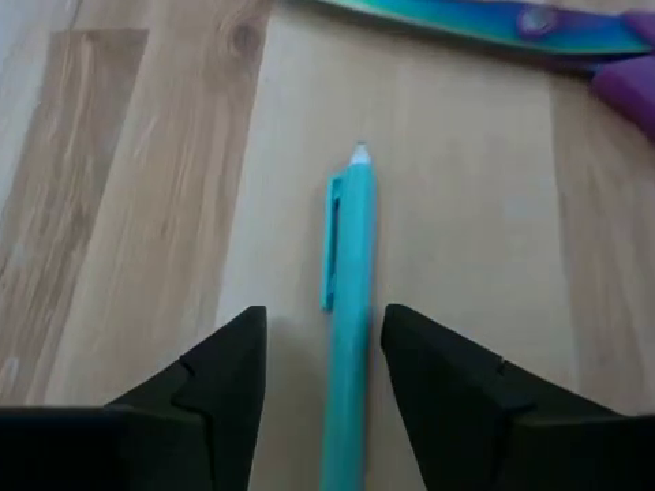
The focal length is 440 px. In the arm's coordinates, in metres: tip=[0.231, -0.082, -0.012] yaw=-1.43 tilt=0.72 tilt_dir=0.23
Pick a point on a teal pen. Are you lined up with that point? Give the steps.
Teal pen: pixel (351, 202)
Spot straight below the gripper: (330, 328)
Gap right in the image ~ 0.007 m
Gap up in the image ~ 0.033 m
Image right, in the arm's axes = (cos(yaw), sin(yaw)) = (cos(-1.43), sin(-1.43)) = (0.140, -0.990)
Image up, in the arm's axes = (-sin(yaw), cos(yaw)) = (0.990, 0.140)
Move = gap right * image right + gap up * image up = 0.007 * (0.140, -0.990) + 0.033 * (0.990, 0.140) = (0.034, -0.002) m
New position = tip + move = (0.231, -0.082) + (0.034, -0.002) = (0.265, -0.084) m
Distance to move = sqrt(0.034**2 + (-0.002)**2) = 0.034 m
Lined up (within 0.02 m)? 0.034 >= 0.02, so no
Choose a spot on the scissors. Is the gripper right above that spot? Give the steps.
Scissors: pixel (648, 53)
Spot straight below the gripper: (330, 328)
Gap right in the image ~ 0.089 m
Gap up in the image ~ 0.070 m
Image right, in the arm's axes = (cos(yaw), sin(yaw)) = (cos(-1.43), sin(-1.43)) = (0.140, -0.990)
Image up, in the arm's axes = (-sin(yaw), cos(yaw)) = (0.990, 0.140)
Move = gap right * image right + gap up * image up = 0.089 * (0.140, -0.990) + 0.070 * (0.990, 0.140) = (0.082, -0.078) m
New position = tip + move = (0.231, -0.082) + (0.082, -0.078) = (0.313, -0.160) m
Distance to move = sqrt(0.082**2 + (-0.078)**2) = 0.113 m
Lined up (within 0.02 m)? 0.113 >= 0.02, so no
